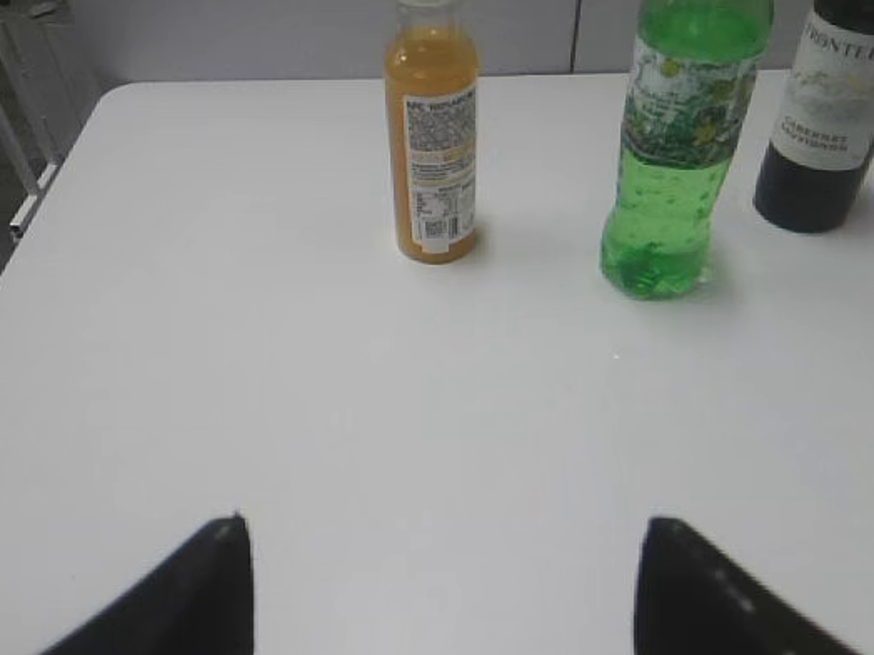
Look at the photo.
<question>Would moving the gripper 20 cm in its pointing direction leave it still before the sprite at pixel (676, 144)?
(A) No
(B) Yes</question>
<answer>B</answer>
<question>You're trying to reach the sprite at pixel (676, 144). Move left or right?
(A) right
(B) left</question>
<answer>A</answer>
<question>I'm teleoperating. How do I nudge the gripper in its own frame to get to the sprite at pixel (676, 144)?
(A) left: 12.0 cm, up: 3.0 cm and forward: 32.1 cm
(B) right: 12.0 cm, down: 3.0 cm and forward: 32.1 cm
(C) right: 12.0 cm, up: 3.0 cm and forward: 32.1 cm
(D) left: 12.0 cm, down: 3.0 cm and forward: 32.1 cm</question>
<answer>C</answer>
